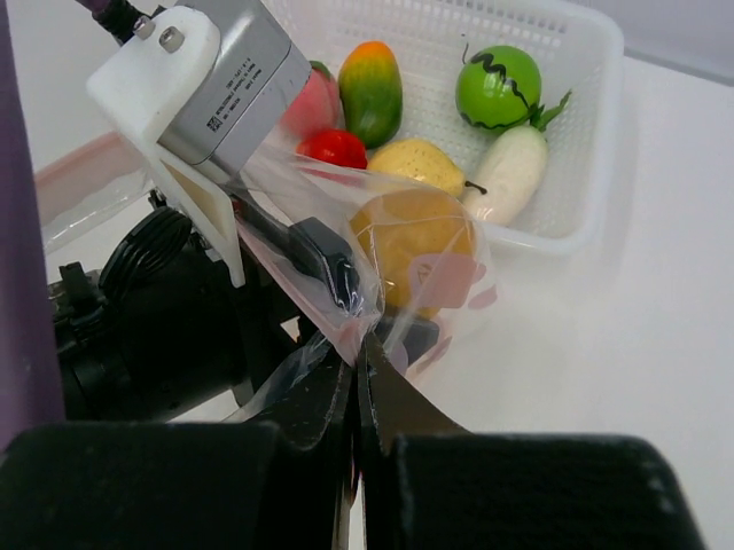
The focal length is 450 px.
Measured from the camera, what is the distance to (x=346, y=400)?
0.091 m

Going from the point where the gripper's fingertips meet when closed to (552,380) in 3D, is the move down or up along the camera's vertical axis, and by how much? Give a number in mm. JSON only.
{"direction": "down", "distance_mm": 72}

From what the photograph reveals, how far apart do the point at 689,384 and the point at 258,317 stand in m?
0.427

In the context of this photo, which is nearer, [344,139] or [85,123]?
[344,139]

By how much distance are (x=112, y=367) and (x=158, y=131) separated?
0.075 meters

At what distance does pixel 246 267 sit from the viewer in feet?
0.454

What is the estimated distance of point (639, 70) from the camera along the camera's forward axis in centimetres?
53.1

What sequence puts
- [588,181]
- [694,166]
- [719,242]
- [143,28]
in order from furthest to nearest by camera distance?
1. [694,166]
2. [719,242]
3. [588,181]
4. [143,28]

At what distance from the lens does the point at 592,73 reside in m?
0.422

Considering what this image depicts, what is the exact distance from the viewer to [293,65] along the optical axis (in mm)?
117

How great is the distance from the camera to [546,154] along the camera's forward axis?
0.429 metres

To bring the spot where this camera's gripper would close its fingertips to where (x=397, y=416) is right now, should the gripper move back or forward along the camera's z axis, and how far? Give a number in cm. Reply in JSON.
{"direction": "back", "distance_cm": 6.8}

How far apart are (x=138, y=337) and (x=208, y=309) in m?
0.022

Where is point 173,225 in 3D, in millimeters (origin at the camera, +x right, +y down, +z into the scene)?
(-62, -17, 144)

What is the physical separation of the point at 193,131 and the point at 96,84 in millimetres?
31

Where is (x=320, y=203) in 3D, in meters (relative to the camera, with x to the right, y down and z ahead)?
(-0.018, -0.029, 0.175)

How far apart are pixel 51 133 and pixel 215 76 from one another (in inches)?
19.87

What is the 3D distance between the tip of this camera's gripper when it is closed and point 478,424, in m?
0.282

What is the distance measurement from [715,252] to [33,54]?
0.788 m

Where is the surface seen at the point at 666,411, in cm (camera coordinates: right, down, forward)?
(26.7, 11.9, 39.6)

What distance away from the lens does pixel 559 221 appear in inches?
15.14

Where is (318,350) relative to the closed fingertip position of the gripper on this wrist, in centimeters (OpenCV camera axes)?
(-1.3, 0.4, 0.1)

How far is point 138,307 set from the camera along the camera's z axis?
5.58 inches

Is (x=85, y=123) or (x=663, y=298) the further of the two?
(x=85, y=123)

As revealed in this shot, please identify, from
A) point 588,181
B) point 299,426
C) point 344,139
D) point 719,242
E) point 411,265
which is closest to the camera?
point 299,426

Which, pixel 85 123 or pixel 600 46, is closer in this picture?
pixel 600 46

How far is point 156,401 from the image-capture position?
0.146m
